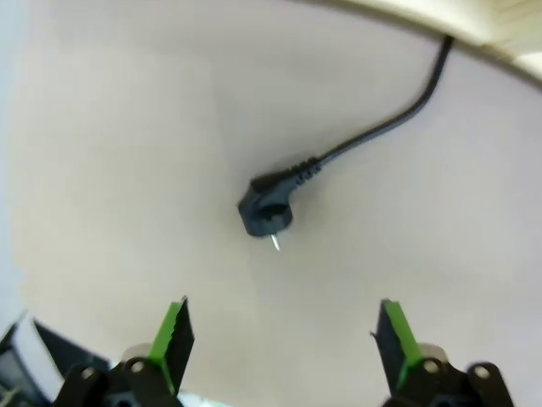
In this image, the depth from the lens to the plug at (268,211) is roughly 23.8 centimeters.
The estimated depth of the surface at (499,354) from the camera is 27.2 centimeters.
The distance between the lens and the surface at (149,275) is 30.6 centimeters.
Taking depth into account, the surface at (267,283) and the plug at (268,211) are 8.0 centimeters apart.
